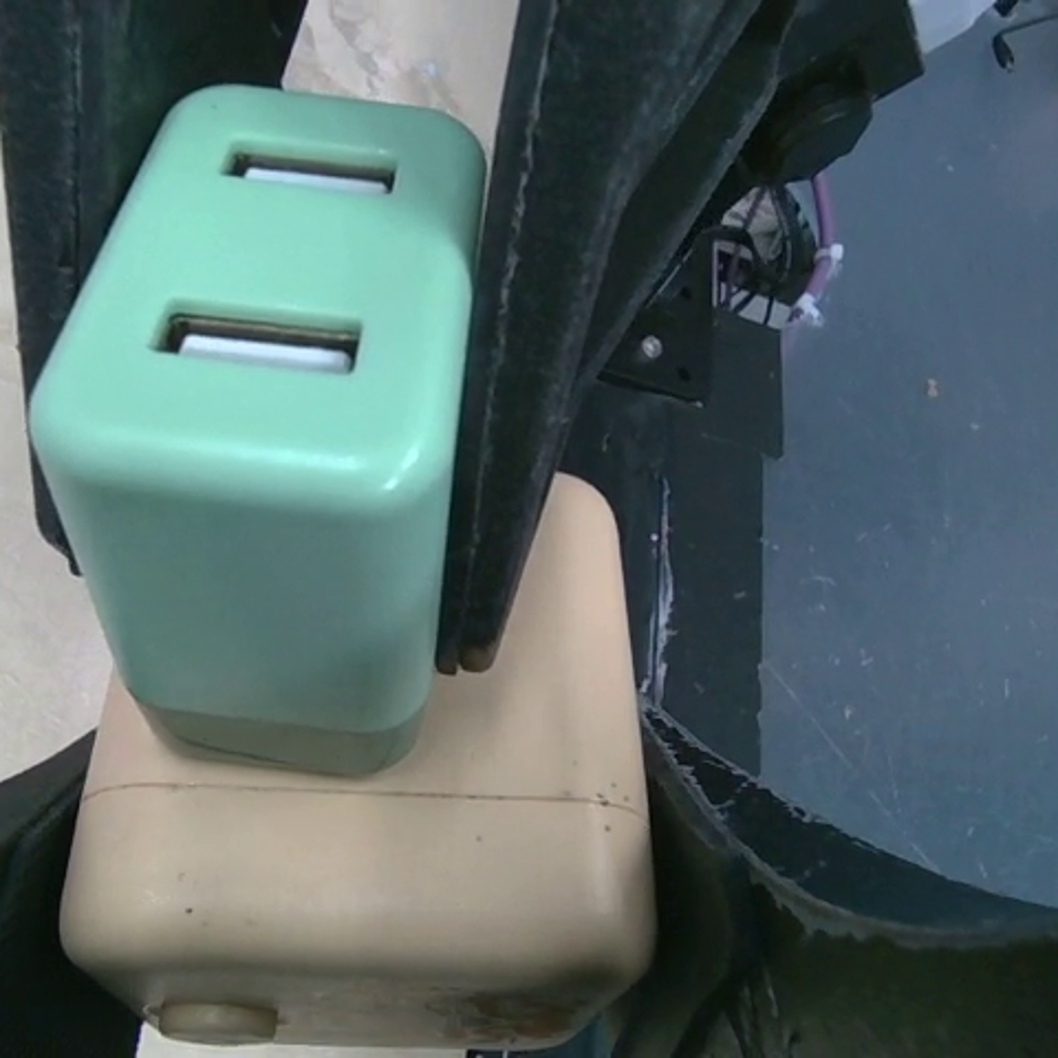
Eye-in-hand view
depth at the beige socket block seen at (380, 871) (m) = 0.086
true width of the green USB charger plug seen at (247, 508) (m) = 0.026
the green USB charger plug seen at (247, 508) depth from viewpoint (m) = 0.057
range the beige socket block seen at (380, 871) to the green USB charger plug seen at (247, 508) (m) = 0.044
